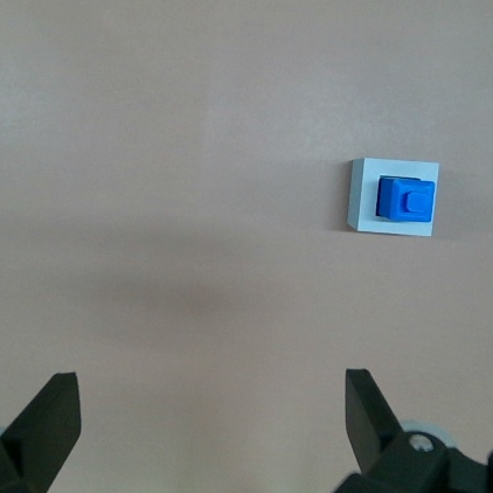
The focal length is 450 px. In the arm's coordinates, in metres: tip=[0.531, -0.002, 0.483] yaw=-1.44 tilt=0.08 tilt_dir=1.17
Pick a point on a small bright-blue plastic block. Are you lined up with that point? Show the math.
Small bright-blue plastic block: pixel (404, 198)
Where the gripper would land: (263, 219)
Error right in the picture ≈ 0.167 m
Error up in the picture ≈ 0.034 m
Picture right, in the arm's axes = (cos(yaw), sin(yaw)) = (cos(-1.44), sin(-1.44)) = (0.130, -0.991)
Picture up, in the arm's axes = (-sin(yaw), cos(yaw)) = (0.991, 0.130)
Move = error right × picture right + error up × picture up = 0.167 × (0.130, -0.991) + 0.034 × (0.991, 0.130) = (0.055, -0.161) m
New position = tip + move = (0.531, -0.002) + (0.055, -0.161) = (0.586, -0.163) m
Distance to move = √(0.055² + (-0.161)²) = 0.170 m
Lined up (within 0.02 m)? 0.170 ≥ 0.02, so no
